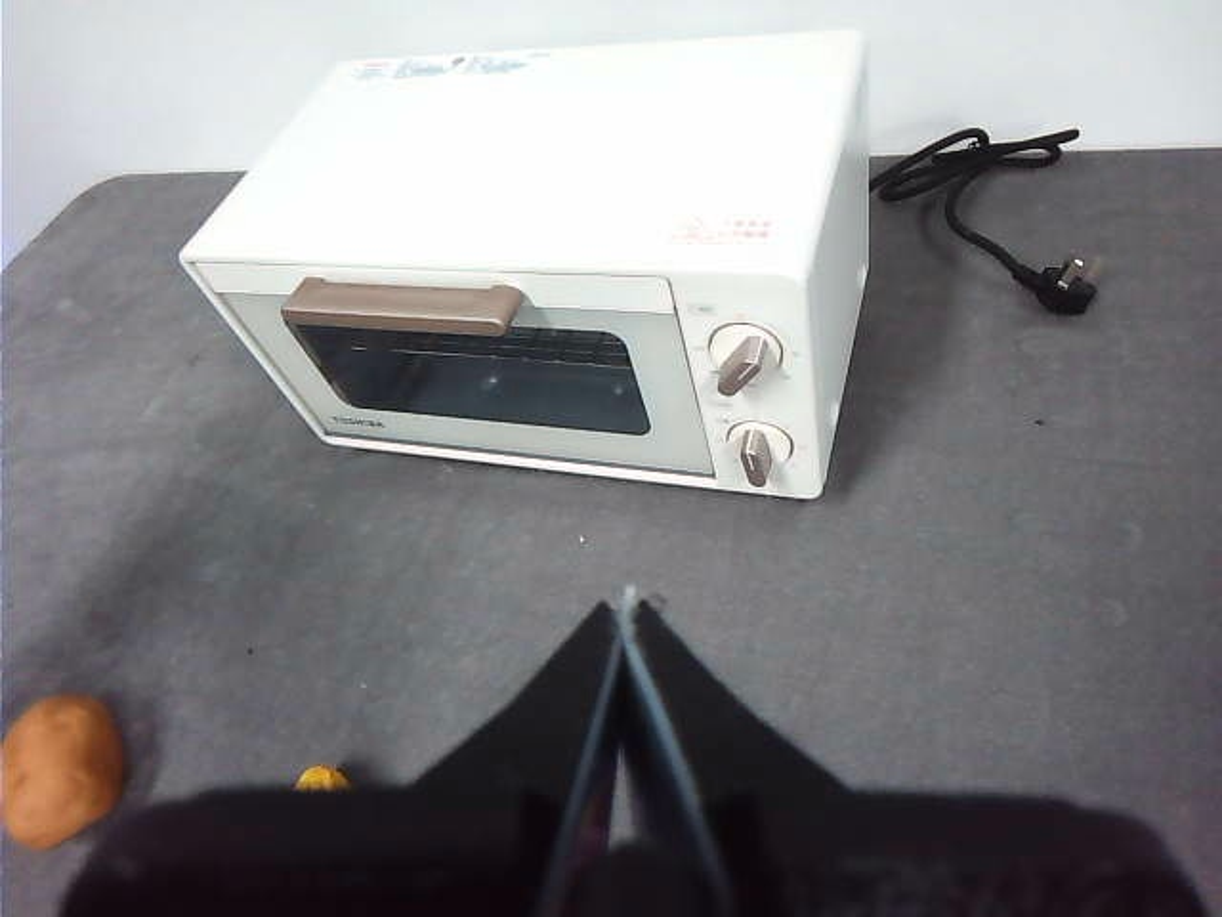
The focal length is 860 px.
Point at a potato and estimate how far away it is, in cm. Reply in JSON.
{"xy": [62, 765], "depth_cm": 47.8}
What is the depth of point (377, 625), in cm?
55.2
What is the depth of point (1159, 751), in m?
0.414
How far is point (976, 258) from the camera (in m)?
0.640
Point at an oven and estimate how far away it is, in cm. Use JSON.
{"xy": [554, 249], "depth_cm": 42.0}
